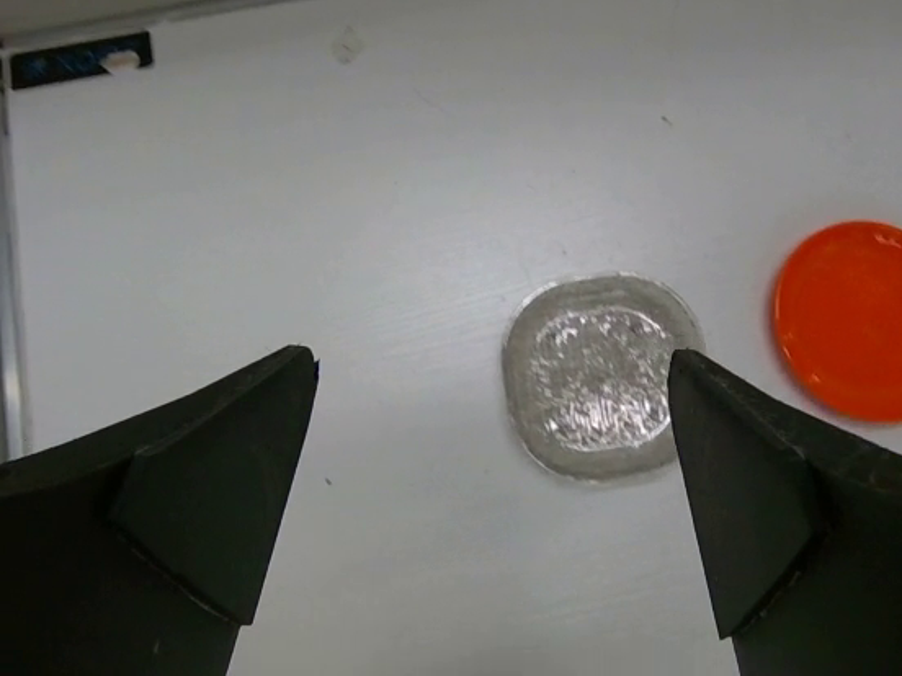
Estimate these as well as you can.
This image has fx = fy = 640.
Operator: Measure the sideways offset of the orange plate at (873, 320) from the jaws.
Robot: Maybe 27.7 cm to the right.
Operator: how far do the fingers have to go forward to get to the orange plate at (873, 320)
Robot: Something like 20.7 cm.
